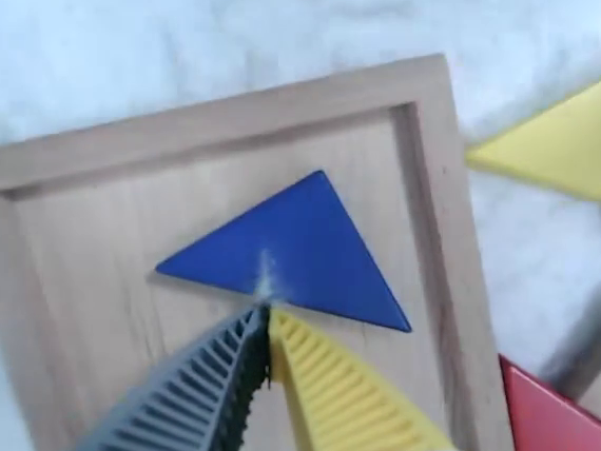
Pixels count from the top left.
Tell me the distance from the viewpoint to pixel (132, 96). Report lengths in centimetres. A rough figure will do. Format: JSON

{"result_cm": 11}

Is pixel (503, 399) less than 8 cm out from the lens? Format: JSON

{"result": false}

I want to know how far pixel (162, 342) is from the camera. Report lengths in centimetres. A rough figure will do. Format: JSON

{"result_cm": 12}

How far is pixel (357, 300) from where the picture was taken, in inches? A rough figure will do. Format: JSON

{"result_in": 4}

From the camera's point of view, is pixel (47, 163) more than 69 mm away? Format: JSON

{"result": true}

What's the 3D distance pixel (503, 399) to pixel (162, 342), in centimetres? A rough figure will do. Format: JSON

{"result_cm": 8}

